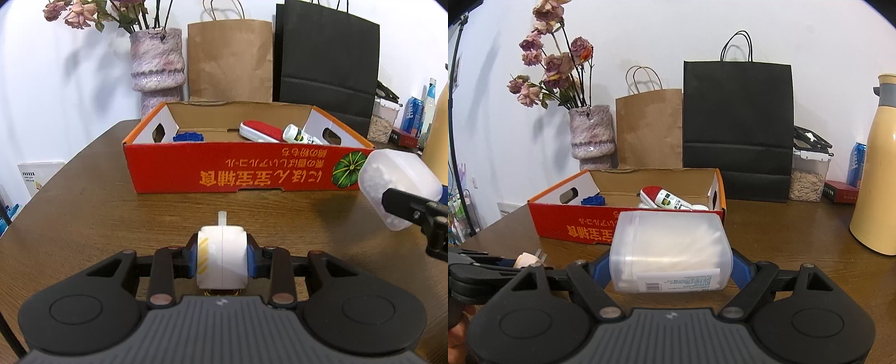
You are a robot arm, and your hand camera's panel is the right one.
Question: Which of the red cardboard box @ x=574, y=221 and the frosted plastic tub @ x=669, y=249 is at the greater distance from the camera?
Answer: the red cardboard box

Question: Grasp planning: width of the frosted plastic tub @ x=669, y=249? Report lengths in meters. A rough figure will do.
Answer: 0.08m

